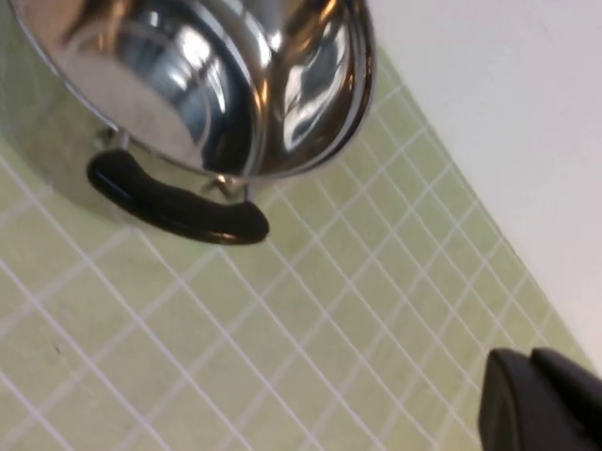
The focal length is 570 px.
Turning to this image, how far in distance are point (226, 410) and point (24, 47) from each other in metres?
0.28

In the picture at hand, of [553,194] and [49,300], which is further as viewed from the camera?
[553,194]

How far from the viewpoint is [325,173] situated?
50.9 cm

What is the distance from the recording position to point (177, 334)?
0.39m

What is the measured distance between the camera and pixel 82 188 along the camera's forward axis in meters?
0.37

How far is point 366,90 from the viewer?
1.209 feet

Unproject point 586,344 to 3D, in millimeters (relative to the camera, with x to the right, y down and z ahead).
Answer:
(325, 121, 652)

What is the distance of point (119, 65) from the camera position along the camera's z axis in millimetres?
419

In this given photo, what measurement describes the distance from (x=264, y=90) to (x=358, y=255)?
0.536 ft

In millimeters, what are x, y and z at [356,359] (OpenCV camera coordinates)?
(47, 101, 474)

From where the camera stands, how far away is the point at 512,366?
0.10 meters

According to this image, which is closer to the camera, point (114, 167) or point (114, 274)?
point (114, 167)

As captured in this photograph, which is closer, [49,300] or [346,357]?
[49,300]

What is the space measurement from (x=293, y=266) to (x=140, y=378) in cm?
15.0

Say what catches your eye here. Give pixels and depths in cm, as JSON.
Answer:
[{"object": "pot", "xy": [188, 75], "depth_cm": 45.1}]

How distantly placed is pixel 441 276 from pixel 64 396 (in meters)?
0.36

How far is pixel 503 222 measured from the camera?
62.8 cm

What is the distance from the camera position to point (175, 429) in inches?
14.69
